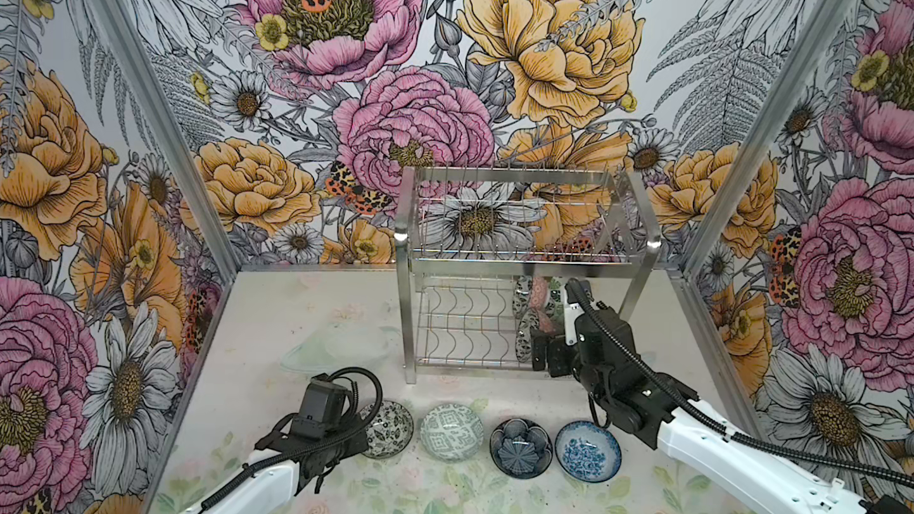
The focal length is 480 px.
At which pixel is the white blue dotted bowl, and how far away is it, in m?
(587, 452), 0.910 m
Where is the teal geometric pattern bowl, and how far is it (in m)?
(451, 432), 0.932 m
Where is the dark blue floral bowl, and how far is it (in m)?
(519, 448), 0.911 m
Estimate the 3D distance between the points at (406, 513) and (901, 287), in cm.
85.0
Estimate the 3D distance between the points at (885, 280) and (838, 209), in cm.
15.2
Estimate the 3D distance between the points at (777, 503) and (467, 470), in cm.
52.9
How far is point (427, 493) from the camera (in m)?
0.871
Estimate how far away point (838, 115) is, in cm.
81.6
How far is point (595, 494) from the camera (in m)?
0.871
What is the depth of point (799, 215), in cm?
91.0
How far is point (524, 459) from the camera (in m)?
0.896
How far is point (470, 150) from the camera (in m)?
1.022
